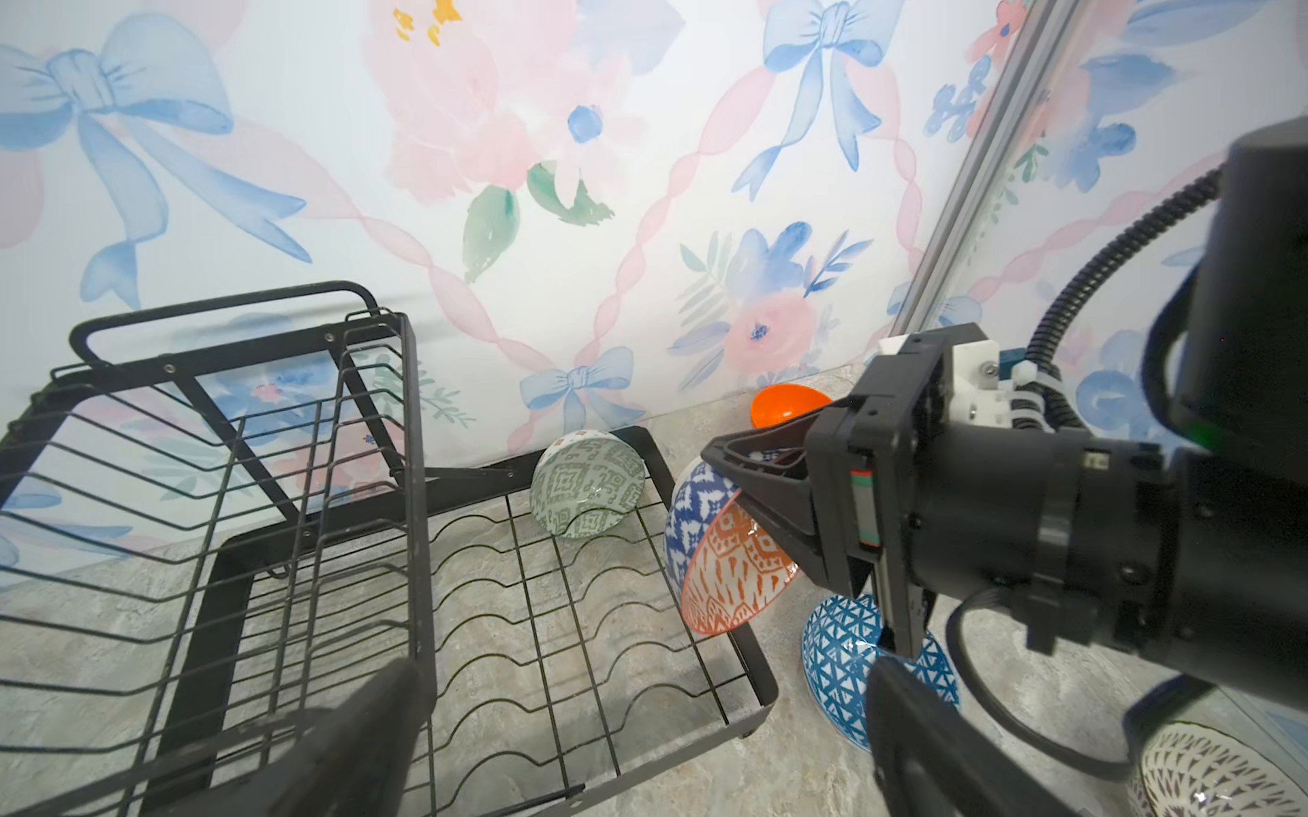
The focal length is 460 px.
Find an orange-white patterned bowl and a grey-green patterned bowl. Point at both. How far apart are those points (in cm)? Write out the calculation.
Orange-white patterned bowl: pixel (729, 566), depth: about 22.3 cm
Grey-green patterned bowl: pixel (588, 481), depth: about 50.7 cm
Gap across the image: about 10.3 cm
Depth gap = 50.7 - 22.3 = 28.4 cm
Straight-line distance = sqrt(gap across the image^2 + depth gap^2) = sqrt(10.3^2 + 28.4^2) = 30.2 cm
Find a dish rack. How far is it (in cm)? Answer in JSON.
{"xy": [392, 668], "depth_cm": 8.6}
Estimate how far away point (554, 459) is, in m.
0.478
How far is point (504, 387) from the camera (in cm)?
53.4
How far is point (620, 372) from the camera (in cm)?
58.2
